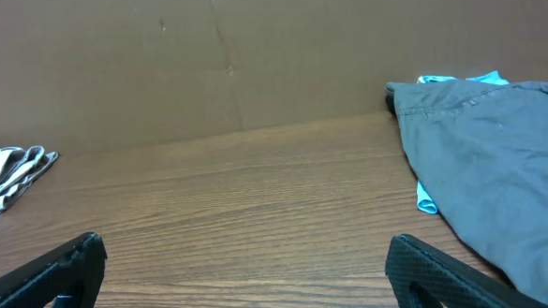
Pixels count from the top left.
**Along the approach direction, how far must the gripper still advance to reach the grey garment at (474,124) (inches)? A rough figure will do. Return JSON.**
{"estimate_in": 12}

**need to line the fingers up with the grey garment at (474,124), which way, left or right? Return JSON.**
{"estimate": "right"}

